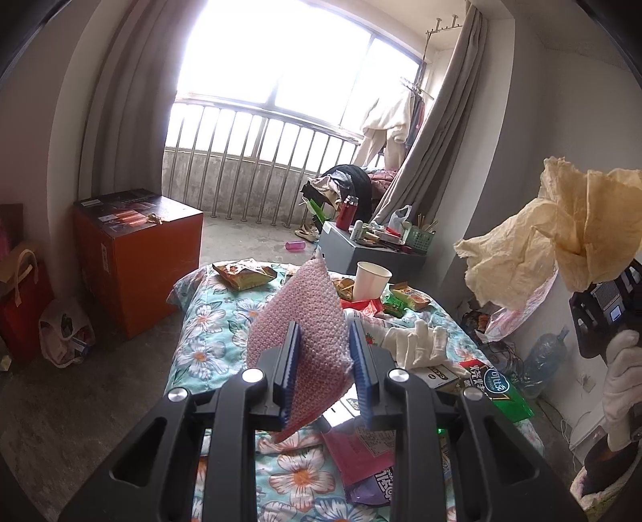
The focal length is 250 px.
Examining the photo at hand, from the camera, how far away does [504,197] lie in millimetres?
1269

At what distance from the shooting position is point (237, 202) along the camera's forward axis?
6.992ft

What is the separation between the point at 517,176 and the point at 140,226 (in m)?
2.129

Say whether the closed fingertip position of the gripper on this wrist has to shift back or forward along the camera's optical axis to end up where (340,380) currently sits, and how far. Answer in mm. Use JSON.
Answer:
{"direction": "back", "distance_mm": 33}

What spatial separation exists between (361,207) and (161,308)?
132.3 cm

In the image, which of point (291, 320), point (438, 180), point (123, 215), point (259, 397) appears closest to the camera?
point (259, 397)

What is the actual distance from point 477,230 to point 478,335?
2.138 ft

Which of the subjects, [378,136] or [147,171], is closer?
[147,171]

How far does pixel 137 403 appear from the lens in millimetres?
530

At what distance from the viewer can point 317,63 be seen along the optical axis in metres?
1.771

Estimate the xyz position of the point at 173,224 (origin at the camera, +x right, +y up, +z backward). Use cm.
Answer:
(-53.4, 16.5, -77.0)

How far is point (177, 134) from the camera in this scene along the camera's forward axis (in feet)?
5.232

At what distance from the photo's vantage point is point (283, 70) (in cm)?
171.5

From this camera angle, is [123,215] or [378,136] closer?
[123,215]

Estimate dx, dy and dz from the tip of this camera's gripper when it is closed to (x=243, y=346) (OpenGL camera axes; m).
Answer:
(-0.106, -0.070, -0.186)

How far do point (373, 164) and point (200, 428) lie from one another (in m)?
2.385

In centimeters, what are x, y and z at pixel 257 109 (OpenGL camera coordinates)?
(-54.7, 136.2, -173.1)

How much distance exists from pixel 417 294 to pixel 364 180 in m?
1.260

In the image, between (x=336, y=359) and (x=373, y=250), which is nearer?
(x=336, y=359)

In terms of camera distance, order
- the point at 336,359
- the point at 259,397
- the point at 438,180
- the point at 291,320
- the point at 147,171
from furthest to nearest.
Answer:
the point at 438,180
the point at 147,171
the point at 291,320
the point at 336,359
the point at 259,397

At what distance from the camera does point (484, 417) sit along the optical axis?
0.051m

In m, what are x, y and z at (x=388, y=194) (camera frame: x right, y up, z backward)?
(0.439, 0.491, -1.526)

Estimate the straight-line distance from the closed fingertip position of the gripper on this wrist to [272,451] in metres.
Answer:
0.176

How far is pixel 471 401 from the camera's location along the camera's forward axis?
0.190 feet

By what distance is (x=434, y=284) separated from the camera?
1469 mm

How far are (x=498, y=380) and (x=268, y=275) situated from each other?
1.549ft

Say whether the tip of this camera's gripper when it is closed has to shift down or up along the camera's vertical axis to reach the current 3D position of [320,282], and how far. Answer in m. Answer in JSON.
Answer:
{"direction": "up", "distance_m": 0.028}
